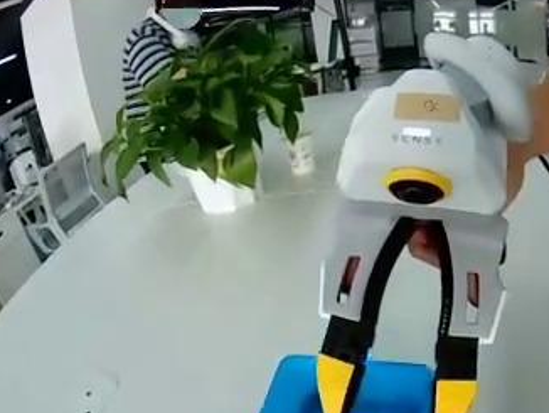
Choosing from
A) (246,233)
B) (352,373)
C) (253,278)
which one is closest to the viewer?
(352,373)

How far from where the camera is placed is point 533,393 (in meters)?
0.203

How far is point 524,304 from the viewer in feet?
0.950

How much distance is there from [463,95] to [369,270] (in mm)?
98

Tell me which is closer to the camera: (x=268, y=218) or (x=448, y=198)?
(x=448, y=198)

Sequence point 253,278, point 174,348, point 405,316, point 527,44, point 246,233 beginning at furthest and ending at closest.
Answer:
point 527,44
point 246,233
point 253,278
point 174,348
point 405,316

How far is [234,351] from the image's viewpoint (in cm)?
36.2

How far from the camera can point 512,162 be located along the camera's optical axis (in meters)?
0.180

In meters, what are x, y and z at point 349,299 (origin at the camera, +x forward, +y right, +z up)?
(0.175, 0.038, -0.047)

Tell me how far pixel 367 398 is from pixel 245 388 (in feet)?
0.407

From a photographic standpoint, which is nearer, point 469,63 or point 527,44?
point 469,63

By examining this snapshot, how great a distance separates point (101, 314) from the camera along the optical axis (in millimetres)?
510

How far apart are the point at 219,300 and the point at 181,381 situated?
0.421 ft

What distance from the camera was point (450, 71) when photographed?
0.128 metres

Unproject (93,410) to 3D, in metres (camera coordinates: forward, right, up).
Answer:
(0.336, -0.236, -0.217)

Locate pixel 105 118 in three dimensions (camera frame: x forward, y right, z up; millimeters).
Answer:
(2832, -1525, 807)

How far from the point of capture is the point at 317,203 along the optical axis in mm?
624

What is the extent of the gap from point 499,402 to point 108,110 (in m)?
3.297

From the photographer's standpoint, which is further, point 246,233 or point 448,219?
point 246,233

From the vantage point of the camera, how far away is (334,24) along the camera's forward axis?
1663 mm

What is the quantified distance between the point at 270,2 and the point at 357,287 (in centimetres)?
595.6

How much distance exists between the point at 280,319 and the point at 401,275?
15.1cm

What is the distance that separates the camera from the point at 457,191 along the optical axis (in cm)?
12.8
